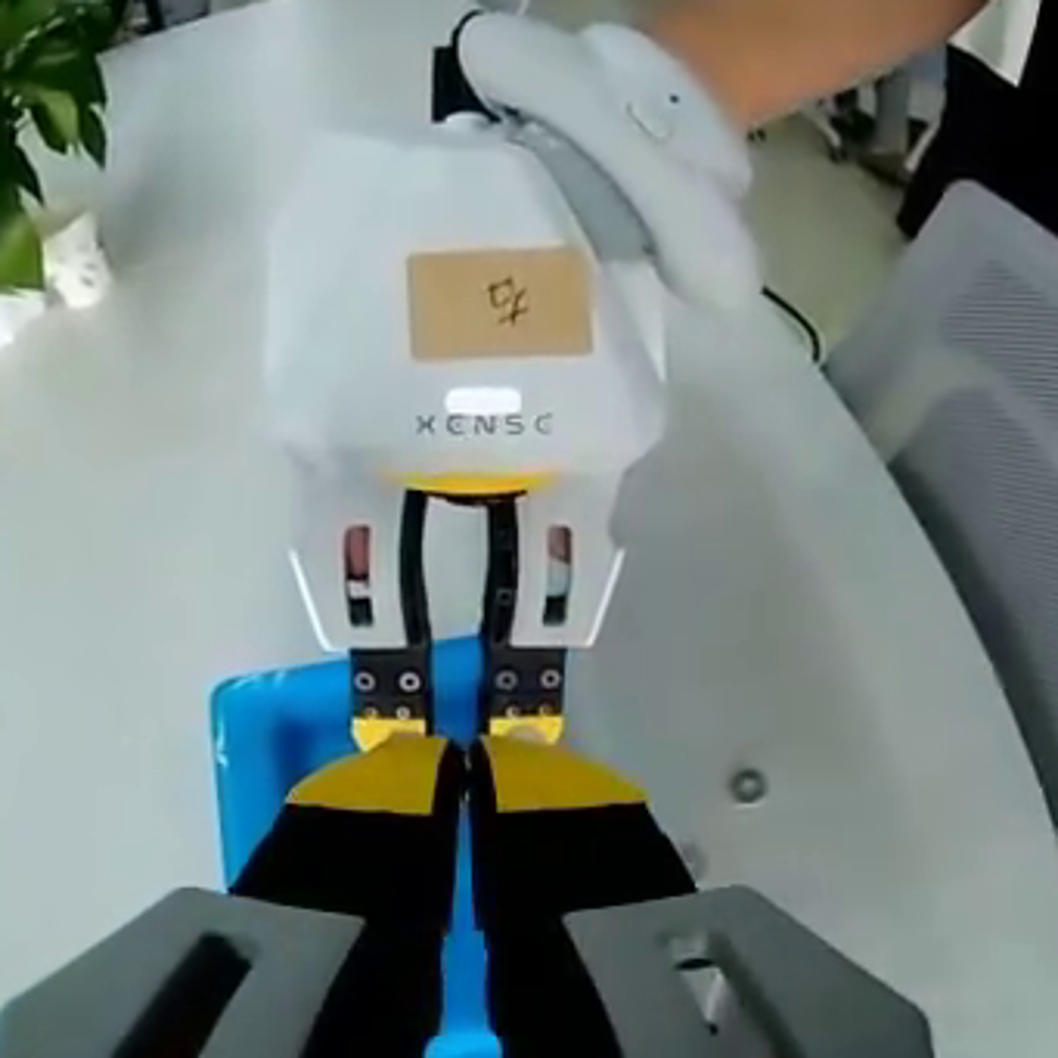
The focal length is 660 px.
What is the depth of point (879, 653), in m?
0.262
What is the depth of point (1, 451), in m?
0.392
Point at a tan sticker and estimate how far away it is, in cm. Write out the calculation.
Location: (485, 302)
Edge pixels: (412, 307), (591, 300)
Apparent size = √((591 - 412)² + (307 - 300)²) = 179 px
Real size ≈ 2.6 cm
Distance = focal length × real size / apparent size = 660 × 2.6 / 179 = 9.6 cm
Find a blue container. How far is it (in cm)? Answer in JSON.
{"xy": [277, 721], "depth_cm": 26.0}
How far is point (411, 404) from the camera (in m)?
0.092
